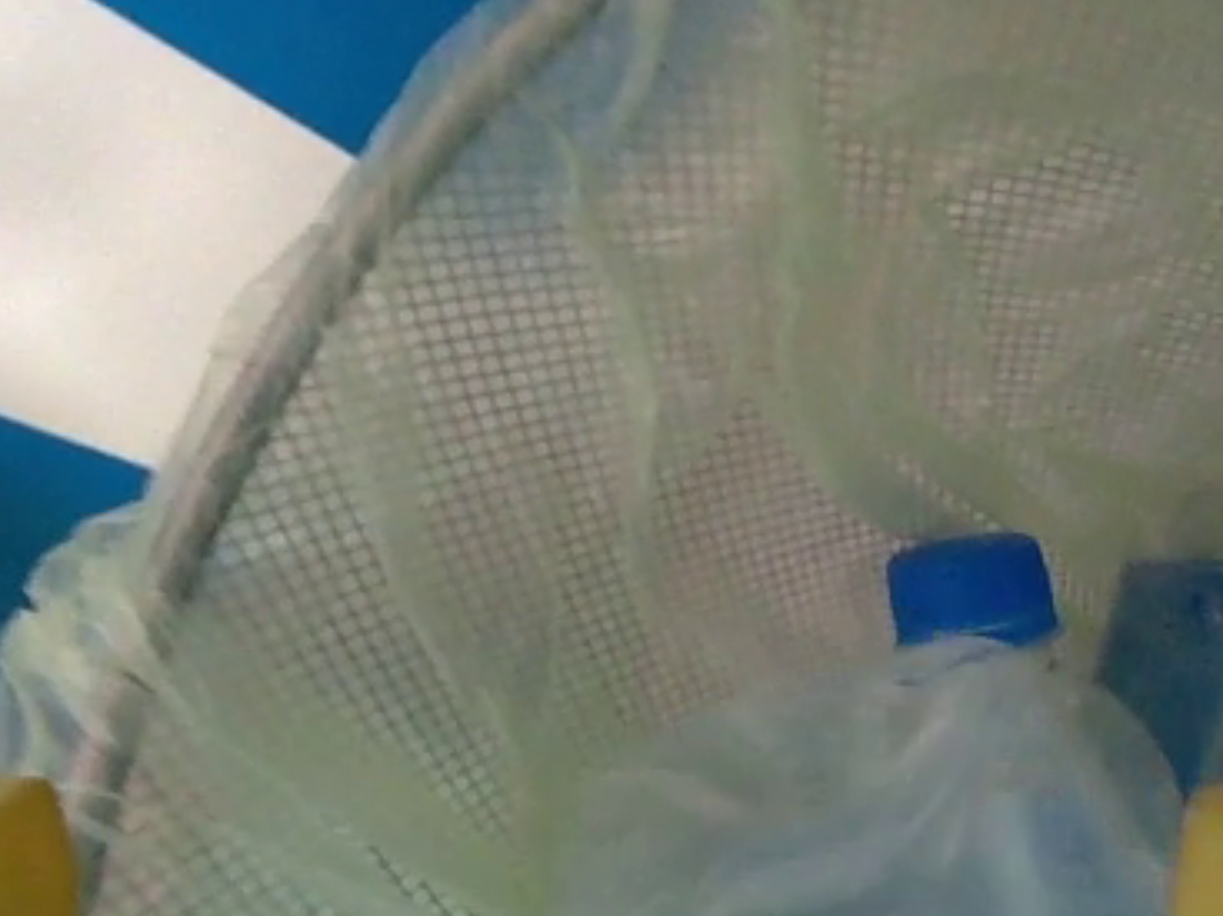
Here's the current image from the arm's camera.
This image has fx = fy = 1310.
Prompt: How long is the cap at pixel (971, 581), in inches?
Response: About 1.2 in.

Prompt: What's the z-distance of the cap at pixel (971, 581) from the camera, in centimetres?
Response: I'd estimate 24.7 cm.

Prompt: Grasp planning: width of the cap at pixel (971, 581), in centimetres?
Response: About 1.8 cm, judging by the image.

